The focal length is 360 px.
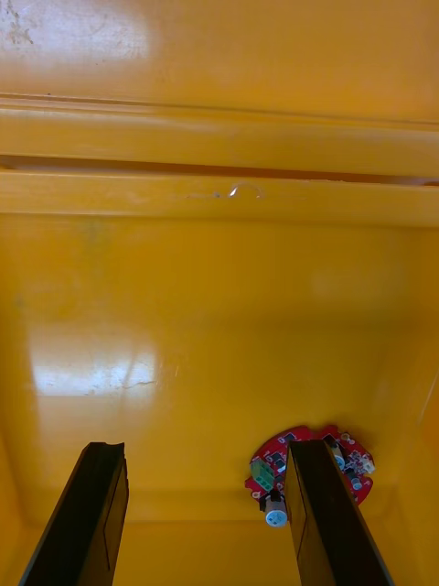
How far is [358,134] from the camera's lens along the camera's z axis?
0.387 feet

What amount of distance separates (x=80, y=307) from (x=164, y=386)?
0.07m

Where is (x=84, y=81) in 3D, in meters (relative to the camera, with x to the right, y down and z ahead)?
(-0.059, -0.094, 0.165)

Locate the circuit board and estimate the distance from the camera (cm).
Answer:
(352, 462), 25.9 cm

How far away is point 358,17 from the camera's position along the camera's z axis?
0.16 metres

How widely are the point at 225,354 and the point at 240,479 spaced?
11.6 centimetres

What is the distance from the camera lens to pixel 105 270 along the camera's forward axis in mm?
203

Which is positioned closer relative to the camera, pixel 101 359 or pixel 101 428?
pixel 101 359

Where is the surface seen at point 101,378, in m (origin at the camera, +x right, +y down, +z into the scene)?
(-0.071, 0.061, 0.232)

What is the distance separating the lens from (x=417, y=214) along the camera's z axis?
0.425 feet

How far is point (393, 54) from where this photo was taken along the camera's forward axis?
16.6 cm

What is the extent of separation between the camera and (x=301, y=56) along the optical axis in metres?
0.16

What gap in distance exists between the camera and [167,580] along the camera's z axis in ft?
0.86

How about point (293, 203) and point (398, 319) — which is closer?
point (293, 203)

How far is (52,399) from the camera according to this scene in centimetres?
23.8

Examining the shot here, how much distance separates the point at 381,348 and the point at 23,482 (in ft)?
0.90

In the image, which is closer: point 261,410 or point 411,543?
point 261,410

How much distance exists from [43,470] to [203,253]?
205 millimetres
